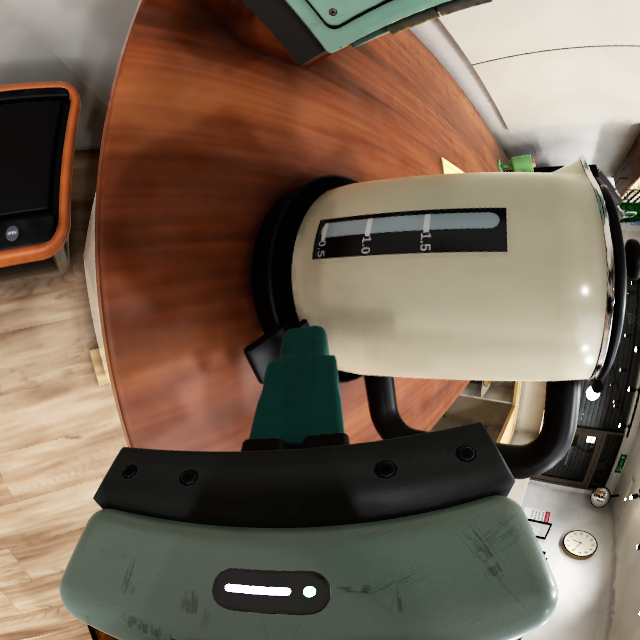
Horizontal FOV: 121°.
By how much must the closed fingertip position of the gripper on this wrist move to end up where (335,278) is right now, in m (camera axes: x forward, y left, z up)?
(0.020, -0.015, 0.040)

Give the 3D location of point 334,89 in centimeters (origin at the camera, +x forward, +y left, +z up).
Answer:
(25.8, -1.5, 24.6)

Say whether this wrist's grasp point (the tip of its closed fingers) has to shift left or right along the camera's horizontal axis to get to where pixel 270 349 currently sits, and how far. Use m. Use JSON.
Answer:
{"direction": "left", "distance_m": 0.023}

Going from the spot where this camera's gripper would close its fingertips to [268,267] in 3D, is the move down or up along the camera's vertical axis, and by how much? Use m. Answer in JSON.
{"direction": "up", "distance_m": 0.050}

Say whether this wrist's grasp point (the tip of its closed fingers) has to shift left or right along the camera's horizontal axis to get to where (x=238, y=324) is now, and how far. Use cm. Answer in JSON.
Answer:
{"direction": "left", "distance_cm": 5.0}

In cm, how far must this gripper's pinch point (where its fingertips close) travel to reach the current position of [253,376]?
8.0

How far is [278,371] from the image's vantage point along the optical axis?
0.11 meters

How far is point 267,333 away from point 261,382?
0.096ft

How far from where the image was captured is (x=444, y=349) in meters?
0.15

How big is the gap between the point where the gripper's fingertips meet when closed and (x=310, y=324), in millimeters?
45

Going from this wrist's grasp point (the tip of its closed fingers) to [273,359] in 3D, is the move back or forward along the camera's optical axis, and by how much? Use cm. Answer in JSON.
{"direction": "forward", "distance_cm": 2.5}

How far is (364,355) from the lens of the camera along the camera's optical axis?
18.7 cm

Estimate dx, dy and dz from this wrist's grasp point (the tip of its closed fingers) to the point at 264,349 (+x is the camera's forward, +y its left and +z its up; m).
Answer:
(0.020, 0.026, -0.001)

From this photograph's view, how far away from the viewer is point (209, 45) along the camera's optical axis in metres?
0.16

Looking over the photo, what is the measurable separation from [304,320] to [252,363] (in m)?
0.05

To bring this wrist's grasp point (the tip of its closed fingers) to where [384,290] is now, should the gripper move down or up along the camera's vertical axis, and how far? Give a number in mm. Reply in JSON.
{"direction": "up", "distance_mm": 31}

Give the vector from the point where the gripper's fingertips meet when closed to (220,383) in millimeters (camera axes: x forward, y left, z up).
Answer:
(44, 62, -27)

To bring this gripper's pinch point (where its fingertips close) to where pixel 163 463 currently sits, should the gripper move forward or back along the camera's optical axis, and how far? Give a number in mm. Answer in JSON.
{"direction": "back", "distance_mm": 91}

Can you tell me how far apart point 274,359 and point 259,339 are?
0.62 inches

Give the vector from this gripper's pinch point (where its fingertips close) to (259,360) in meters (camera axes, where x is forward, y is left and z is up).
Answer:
(0.017, 0.029, -0.007)
